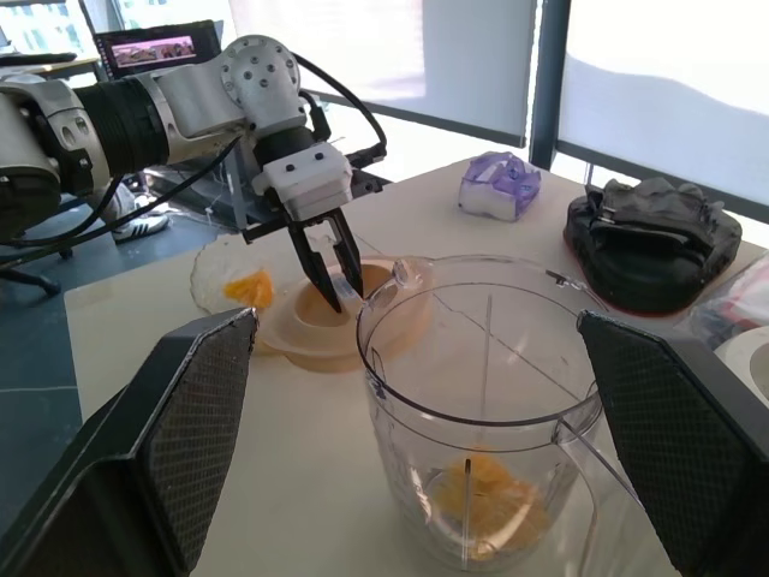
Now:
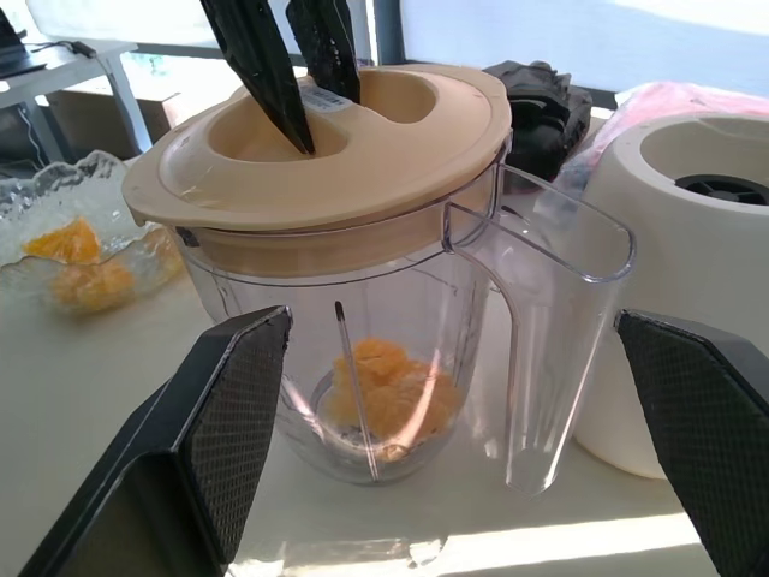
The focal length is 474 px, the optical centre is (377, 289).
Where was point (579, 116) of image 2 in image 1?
[724, 250]
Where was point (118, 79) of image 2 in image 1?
hidden
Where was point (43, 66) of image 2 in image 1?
hidden
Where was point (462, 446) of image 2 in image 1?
[543, 557]
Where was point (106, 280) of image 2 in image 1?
hidden
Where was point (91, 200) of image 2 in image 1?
[274, 255]
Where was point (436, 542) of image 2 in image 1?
out of view
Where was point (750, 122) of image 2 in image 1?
out of view
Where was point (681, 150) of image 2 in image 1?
out of view
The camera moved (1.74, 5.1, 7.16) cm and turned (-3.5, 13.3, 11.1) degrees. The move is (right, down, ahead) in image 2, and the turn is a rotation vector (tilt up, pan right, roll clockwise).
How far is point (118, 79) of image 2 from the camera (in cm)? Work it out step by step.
Same point in image 1: hidden, so can't triangulate
Estimated depth ≈ 123.8 cm
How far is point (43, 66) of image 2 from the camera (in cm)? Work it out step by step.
Same point in image 1: hidden, so can't triangulate
Estimated depth ≈ 110.1 cm
